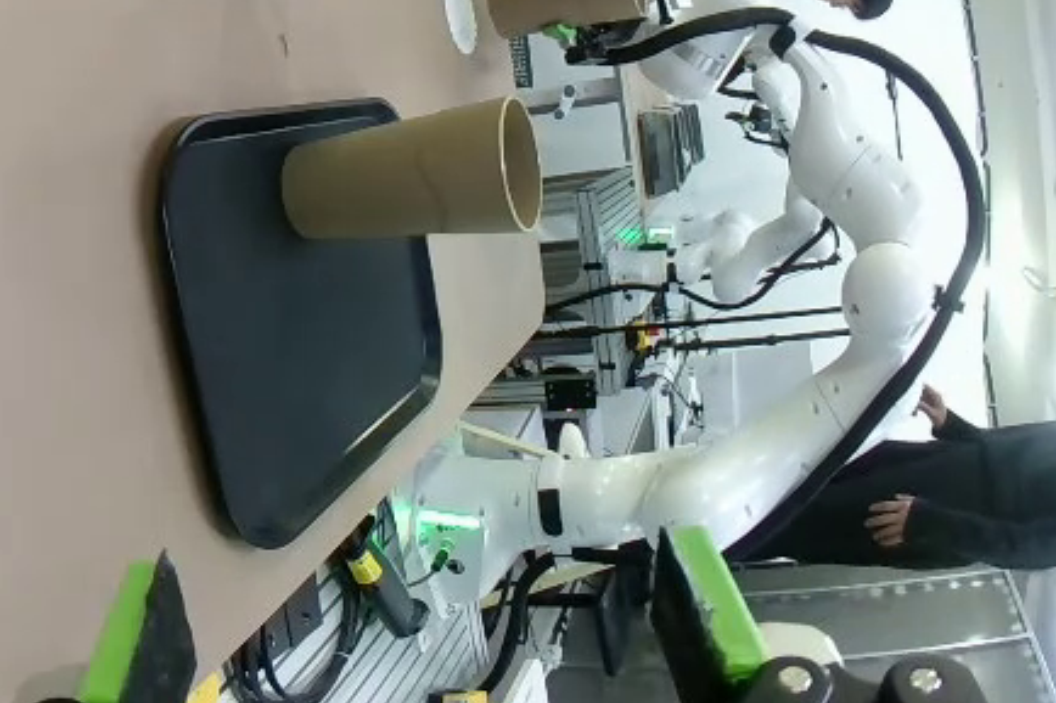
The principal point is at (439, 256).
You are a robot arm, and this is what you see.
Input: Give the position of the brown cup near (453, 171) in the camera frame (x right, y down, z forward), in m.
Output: (0.010, -0.048, 0.519)
